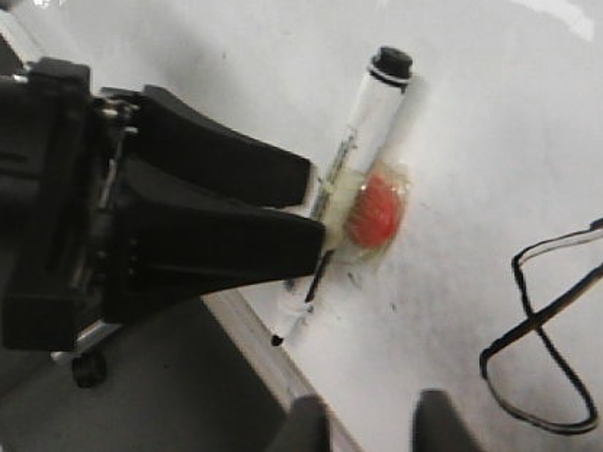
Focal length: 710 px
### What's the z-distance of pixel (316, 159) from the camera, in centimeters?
About 30.7 cm from the camera.

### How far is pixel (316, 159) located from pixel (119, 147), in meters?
Just about 0.094 m.

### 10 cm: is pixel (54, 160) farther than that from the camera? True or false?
true

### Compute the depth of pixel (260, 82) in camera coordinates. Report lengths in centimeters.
33.1 cm.

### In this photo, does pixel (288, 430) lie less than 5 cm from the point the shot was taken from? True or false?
false

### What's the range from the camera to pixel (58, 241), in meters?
0.206 m, roughly.

